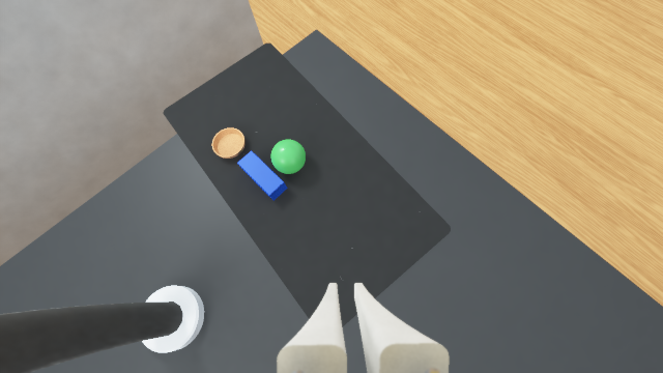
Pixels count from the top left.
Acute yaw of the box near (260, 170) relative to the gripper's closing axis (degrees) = 46
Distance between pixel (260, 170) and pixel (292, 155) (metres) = 0.062
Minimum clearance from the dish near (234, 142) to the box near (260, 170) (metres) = 0.022
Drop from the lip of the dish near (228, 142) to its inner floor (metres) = 0.012
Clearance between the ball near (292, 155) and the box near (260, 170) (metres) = 0.007
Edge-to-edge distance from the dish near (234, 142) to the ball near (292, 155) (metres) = 0.061
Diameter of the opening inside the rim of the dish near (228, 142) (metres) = 0.054
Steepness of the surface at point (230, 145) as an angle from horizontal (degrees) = 0
